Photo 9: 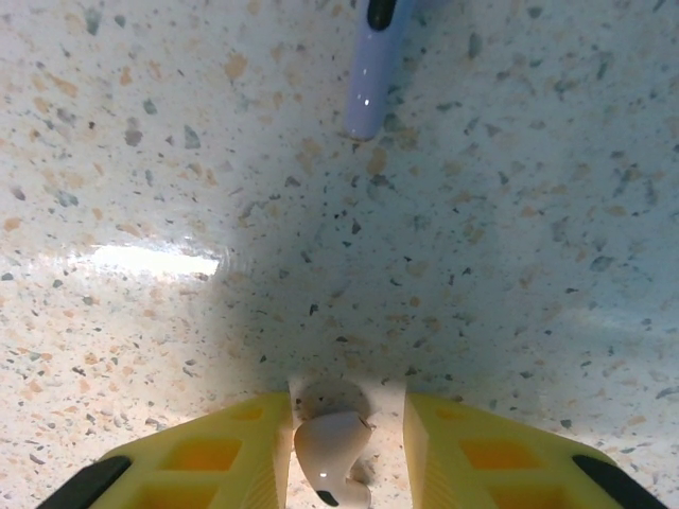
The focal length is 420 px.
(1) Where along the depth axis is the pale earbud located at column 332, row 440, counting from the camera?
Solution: Approximately 8.5 cm.
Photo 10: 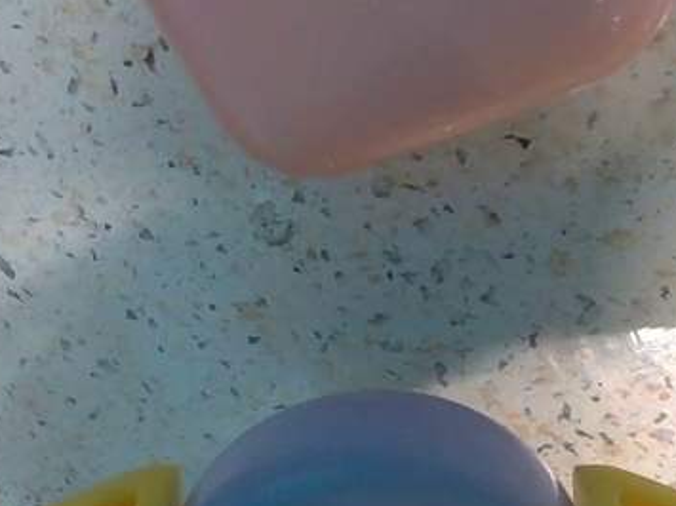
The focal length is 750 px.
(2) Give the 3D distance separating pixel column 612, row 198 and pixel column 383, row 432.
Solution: Approximately 4.5 cm.
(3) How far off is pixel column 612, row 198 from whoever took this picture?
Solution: Approximately 9.8 cm.
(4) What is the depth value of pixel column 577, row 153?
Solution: Approximately 9.7 cm.
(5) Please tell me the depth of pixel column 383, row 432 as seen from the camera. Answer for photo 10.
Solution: Approximately 8.0 cm.
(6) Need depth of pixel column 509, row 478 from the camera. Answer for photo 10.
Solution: Approximately 7.8 cm.
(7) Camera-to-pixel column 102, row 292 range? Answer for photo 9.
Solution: Approximately 8.2 cm.
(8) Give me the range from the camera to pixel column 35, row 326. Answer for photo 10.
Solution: Approximately 15.8 cm.
